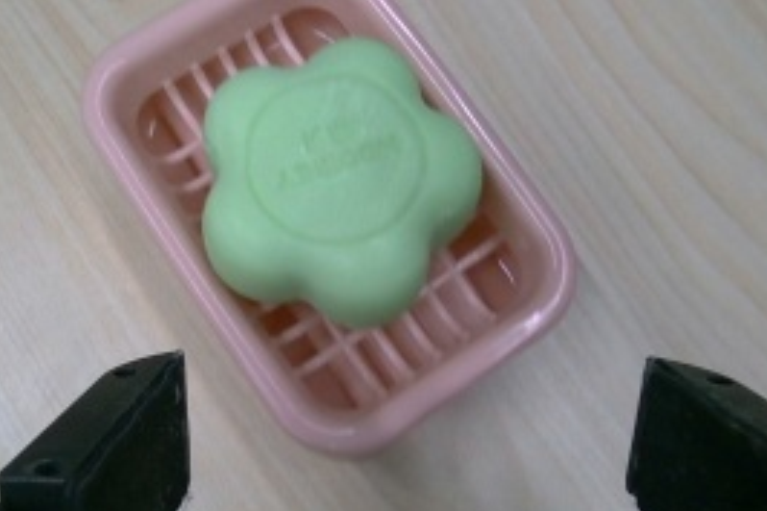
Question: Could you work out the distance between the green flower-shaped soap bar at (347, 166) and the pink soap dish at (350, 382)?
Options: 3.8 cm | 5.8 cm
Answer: 5.8 cm

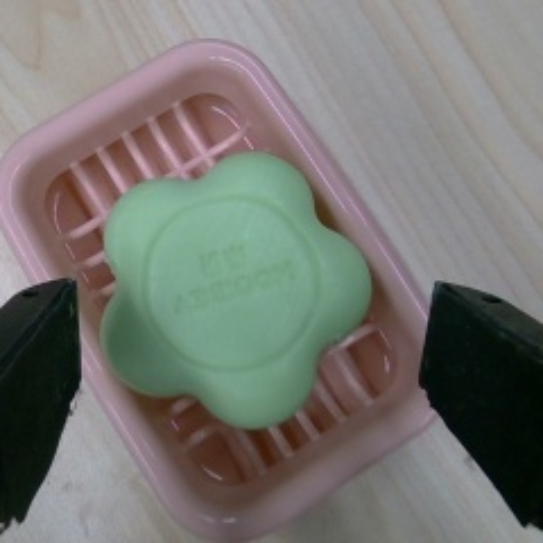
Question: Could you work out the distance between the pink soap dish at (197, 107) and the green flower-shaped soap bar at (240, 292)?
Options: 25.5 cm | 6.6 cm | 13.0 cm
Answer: 6.6 cm

